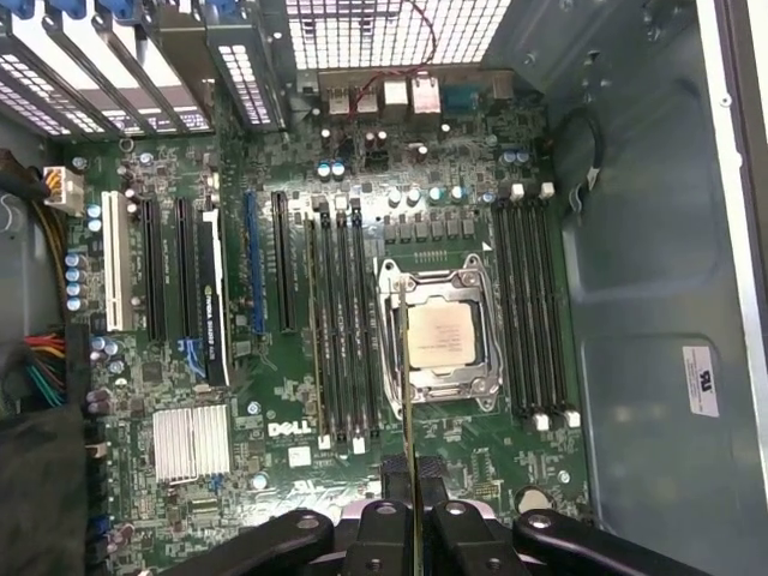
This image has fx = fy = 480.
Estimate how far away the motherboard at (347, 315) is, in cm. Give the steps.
Physical size ≈ 30.6 cm
Endpoints: (90, 349), (565, 288)
Size in pixels = √((565 - 90)² + (349 - 288)²) = 479 px
Distance = focal length × physical size / size in pixels = 480 × 30.6 / 479 = 30.7 cm
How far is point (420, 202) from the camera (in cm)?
31.7
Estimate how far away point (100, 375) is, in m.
0.29
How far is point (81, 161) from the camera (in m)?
0.30
